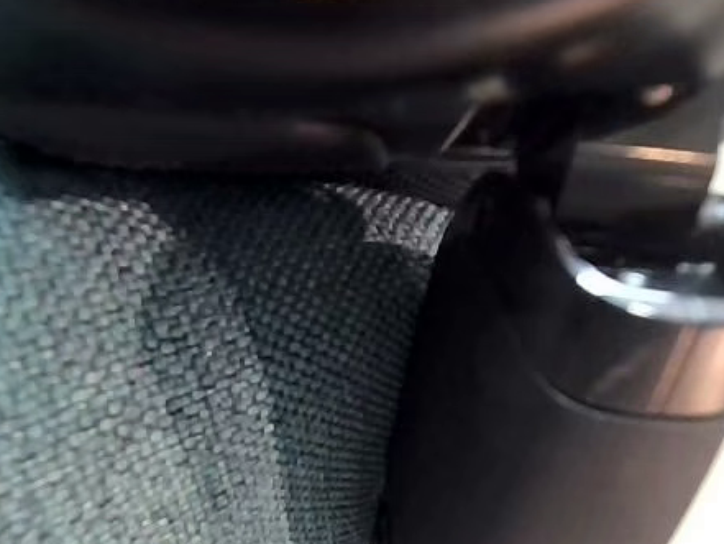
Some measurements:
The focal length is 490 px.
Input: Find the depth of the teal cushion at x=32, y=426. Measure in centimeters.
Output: roughly 5.6 centimeters
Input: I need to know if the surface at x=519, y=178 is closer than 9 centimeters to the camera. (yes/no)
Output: yes
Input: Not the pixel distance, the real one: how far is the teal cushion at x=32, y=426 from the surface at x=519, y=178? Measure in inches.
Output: roughly 2.7 inches
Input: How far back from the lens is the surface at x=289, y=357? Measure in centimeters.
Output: roughly 7.3 centimeters
